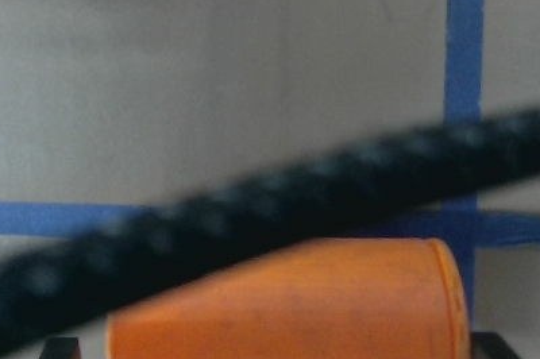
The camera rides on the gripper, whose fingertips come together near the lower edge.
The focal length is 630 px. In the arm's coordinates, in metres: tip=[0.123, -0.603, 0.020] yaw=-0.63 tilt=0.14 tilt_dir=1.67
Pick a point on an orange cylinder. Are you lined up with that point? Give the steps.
Orange cylinder: at (285, 335)
Going straight down, the gripper lands at: (268, 351)
Offset right in the picture ~ 0.004 m
Offset up in the picture ~ 0.009 m
Picture right, in the arm's axes = (cos(yaw), sin(yaw)) = (cos(-0.63), sin(-0.63)) = (0.808, -0.589)
Picture up, in the arm's axes = (-sin(yaw), cos(yaw)) = (0.589, 0.808)
Move = offset right * picture right + offset up * picture up = 0.004 * (0.808, -0.589) + 0.009 * (0.589, 0.808) = (0.009, 0.005) m
New position = tip + move = (0.123, -0.603) + (0.009, 0.005) = (0.132, -0.598) m
Length of the move = sqrt(0.009**2 + 0.005**2) = 0.010 m
Lined up (within 0.02 m)? 0.010 < 0.02, so yes
